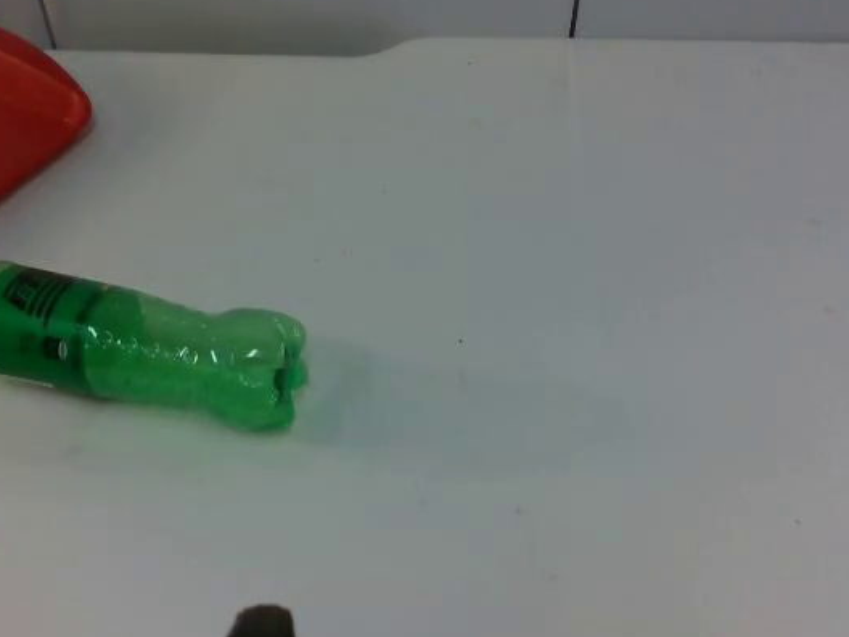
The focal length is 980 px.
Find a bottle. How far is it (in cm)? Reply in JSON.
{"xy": [69, 333], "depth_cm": 46.7}
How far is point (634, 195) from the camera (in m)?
0.602
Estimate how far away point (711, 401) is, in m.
0.493
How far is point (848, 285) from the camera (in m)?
0.543
